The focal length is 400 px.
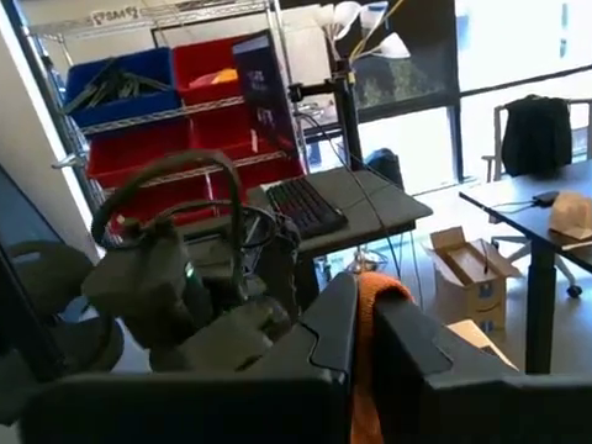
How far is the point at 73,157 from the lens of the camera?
2590 millimetres

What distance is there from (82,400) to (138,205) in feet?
8.845

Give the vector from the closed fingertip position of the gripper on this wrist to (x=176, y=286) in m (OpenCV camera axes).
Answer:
(-0.091, 0.021, 0.145)

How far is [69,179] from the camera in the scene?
2.915 m

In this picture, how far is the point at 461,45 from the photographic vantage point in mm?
3400

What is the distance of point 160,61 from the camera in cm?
252.5

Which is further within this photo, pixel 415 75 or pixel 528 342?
pixel 415 75

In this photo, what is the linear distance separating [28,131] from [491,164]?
9.829 ft

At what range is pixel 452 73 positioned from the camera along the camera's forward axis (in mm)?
3548

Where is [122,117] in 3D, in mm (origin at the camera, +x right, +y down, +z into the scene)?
(-993, -600, 2380)

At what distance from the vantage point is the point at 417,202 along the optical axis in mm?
1192

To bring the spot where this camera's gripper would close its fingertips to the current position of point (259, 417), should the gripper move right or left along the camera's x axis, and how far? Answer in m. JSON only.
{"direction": "left", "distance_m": 0.021}

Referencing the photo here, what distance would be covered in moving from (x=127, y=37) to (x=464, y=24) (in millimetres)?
2671

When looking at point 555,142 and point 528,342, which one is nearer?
point 528,342

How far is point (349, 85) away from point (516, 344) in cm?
153.5

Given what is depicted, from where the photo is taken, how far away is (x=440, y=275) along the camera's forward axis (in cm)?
222.4

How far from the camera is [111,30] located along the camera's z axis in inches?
101.42

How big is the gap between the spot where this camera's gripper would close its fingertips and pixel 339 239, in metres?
0.954

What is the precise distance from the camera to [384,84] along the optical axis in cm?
362.4

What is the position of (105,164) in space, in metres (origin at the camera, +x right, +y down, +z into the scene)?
(-1.124, -0.340, 2.454)

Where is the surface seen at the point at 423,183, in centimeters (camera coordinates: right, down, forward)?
(129.4, -39.2, 398.4)

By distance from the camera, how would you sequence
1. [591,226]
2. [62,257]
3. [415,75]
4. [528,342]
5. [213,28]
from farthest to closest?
[415,75]
[213,28]
[62,257]
[528,342]
[591,226]

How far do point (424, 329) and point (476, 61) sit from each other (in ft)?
13.074

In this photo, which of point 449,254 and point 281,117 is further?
point 449,254

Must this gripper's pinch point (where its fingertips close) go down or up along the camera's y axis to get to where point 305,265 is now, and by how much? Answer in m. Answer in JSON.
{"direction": "down", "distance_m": 0.101}

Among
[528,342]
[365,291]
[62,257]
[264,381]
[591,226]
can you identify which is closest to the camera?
[264,381]

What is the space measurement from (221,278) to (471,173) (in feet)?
12.927
